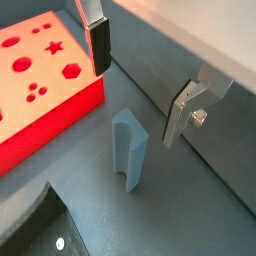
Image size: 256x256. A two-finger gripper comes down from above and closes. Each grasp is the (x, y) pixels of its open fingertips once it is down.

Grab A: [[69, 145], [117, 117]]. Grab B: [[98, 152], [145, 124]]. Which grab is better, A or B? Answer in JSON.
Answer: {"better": "B", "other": "slips"}

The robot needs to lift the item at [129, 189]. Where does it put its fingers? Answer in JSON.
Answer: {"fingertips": [[108, 162], [147, 130]]}

